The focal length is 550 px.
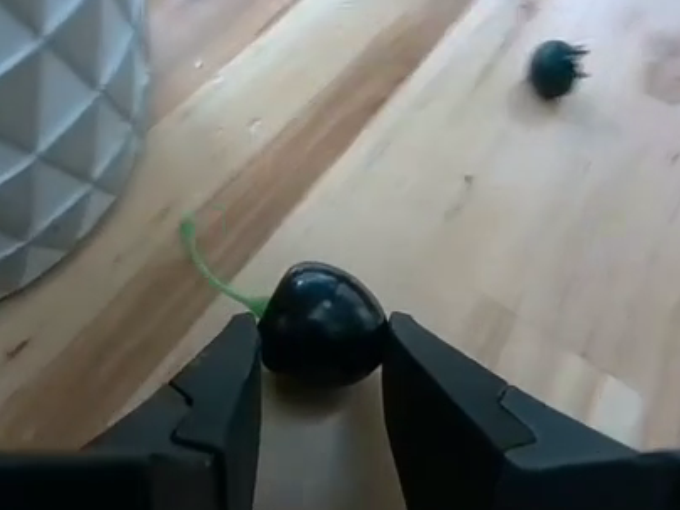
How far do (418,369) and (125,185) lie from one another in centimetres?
8.6

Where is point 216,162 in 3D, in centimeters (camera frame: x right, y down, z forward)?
(-3.2, -2.4, 13.8)

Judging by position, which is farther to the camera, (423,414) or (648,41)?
(648,41)

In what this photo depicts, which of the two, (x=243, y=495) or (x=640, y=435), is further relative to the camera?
(x=640, y=435)

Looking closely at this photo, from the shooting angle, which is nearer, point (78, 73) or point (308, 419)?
point (78, 73)

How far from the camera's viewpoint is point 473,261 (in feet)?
0.448

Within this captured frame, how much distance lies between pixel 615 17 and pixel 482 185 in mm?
96

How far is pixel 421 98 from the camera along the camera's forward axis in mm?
161

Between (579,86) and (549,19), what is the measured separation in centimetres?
3.1

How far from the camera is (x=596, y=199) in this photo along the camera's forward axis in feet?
0.502

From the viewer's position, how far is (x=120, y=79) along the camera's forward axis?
104 millimetres

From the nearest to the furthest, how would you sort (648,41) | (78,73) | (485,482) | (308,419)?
(485,482) → (78,73) → (308,419) → (648,41)

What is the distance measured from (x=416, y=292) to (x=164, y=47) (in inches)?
3.97

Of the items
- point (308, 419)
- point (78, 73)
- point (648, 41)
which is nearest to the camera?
point (78, 73)

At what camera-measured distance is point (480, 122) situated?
16.0 centimetres

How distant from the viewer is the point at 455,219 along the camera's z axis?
142 millimetres

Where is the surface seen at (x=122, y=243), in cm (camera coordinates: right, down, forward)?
(-5.1, -0.3, 12.2)

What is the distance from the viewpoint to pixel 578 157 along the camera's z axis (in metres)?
0.160

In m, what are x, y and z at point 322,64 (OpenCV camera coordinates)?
(-0.006, -0.056, 0.161)

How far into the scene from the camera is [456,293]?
0.431ft

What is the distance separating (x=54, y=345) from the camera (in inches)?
4.26

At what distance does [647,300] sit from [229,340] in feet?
0.343

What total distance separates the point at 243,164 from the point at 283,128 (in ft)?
0.054
